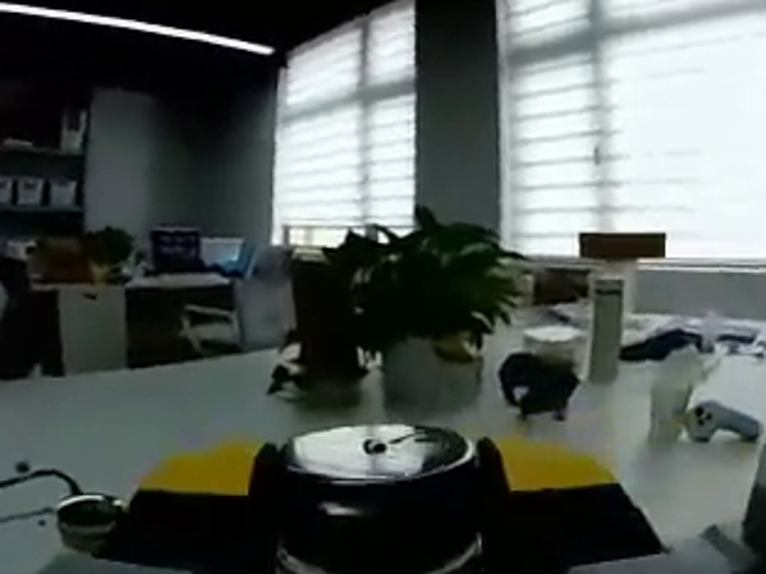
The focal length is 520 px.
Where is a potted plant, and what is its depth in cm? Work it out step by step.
Location: (433, 288)
Edges: (414, 229), (469, 399)
Apparent size = √((469 − 414)² + (399 − 229)²) = 179 px
Physical size ≈ 33.5 cm
Depth = focal length × physical size ÷ apparent size = 520 × 33.5 ÷ 179 = 97.3 cm
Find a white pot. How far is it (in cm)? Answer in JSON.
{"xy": [423, 381], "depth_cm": 90.0}
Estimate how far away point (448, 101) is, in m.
2.965
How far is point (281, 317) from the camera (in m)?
1.835
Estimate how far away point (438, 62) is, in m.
3.037
